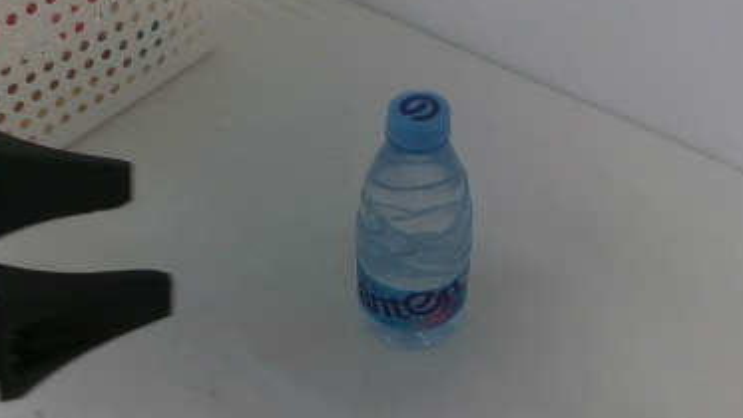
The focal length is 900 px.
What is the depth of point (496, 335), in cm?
54.2
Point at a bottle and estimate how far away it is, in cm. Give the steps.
Position in the image: (417, 194)
Endpoints: (357, 219), (471, 219)
Size in the image = 471 − 357 = 114 px
Actual size ≈ 5.9 cm
Distance from the camera = focal length × actual size ÷ size in the image = 900 × 5.9 ÷ 114 = 46.6 cm
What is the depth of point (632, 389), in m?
0.515
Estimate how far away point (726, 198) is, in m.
0.601
